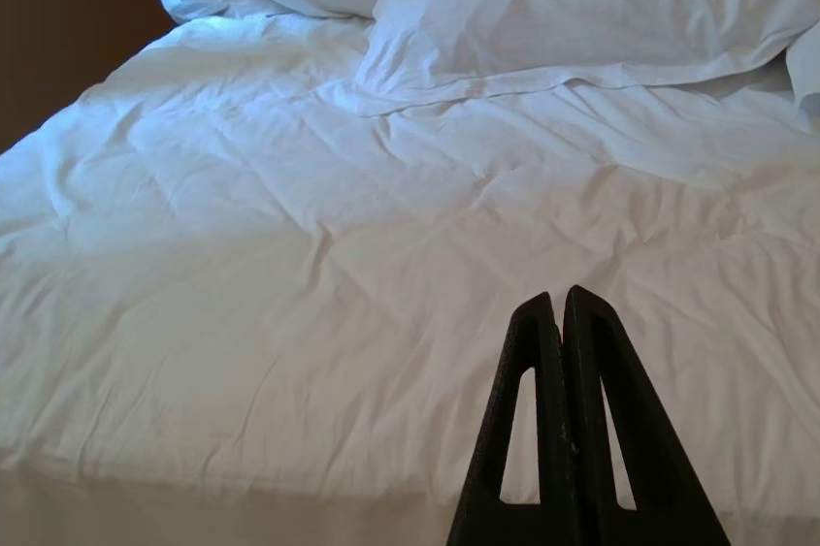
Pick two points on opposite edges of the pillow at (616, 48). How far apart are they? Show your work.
Real size ≈ 62.2 cm
Edge pixels: (369, 48), (782, 48)
Size in pixels = 782 - 369 = 413 px
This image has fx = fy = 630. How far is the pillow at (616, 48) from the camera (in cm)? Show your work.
Depth = focal length × real size / size in pixels = 630 × 62.2 / 413 = 94.9 cm
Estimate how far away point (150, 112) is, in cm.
91.6
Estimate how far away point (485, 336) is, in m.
0.570
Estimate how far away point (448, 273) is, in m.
0.638
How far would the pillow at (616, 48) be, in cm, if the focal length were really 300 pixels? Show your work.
Depth = focal length × real size / size in pixels = 300 × 62.2 / 413 = 45.2 cm
